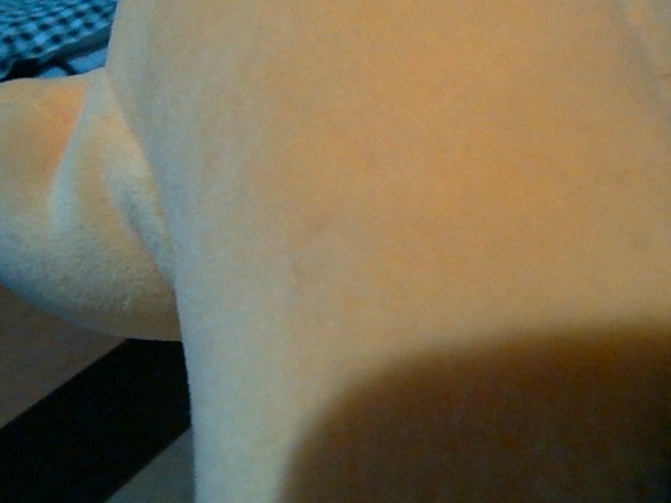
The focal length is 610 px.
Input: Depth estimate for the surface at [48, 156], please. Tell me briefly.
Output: Depth: 105 millimetres.
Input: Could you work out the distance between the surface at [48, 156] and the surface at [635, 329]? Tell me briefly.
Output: About 94 millimetres.
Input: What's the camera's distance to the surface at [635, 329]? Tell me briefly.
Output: Around 63 millimetres.
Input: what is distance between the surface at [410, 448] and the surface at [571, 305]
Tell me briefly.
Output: ~24 millimetres
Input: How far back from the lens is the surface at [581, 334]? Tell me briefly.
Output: 64 millimetres from the camera.
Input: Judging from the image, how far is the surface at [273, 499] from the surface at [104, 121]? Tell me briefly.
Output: Around 63 millimetres.
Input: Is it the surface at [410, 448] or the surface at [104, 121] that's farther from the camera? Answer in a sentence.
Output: The surface at [104, 121] is the more distant one.
